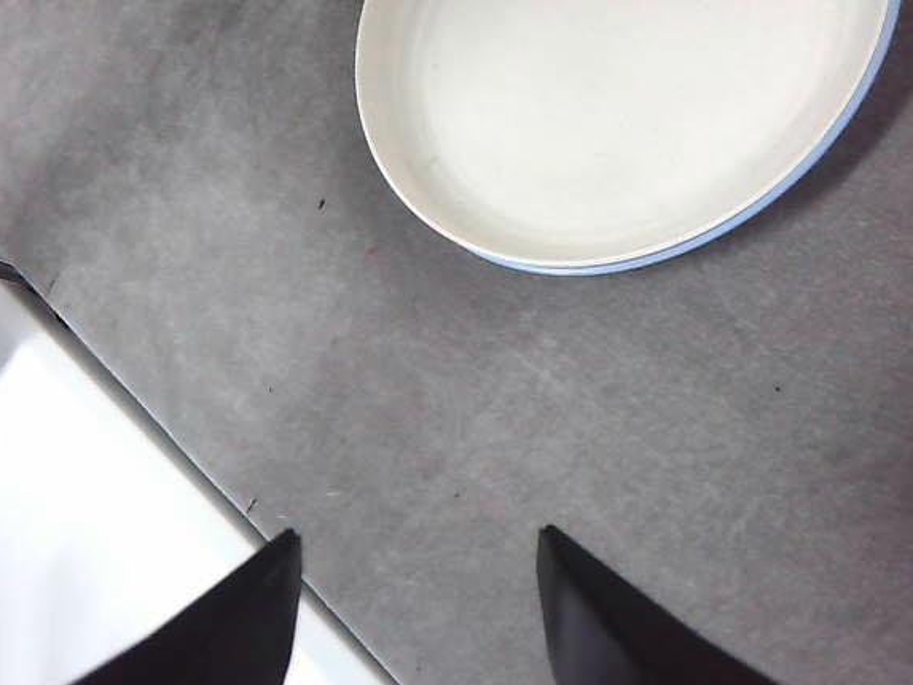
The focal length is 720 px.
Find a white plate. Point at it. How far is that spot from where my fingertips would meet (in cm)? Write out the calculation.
Where the fingertips would meet: pixel (421, 552), depth: about 12.3 cm
White plate: pixel (568, 136), depth: about 30.0 cm
Forward = object depth - fingertip depth = 30.0 - 12.3 = 17.7 cm
Right of the fingertips: about 6.2 cm
Down from the fingertips: about -13.1 cm
Distance = sqrt(forward^2 + right^2 + down^2) = sqrt(17.7^2 + 6.2^2 + (-13.1)^2) = 22.9 cm
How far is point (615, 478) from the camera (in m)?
0.279
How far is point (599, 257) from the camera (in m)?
0.274
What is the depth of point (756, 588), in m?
0.251
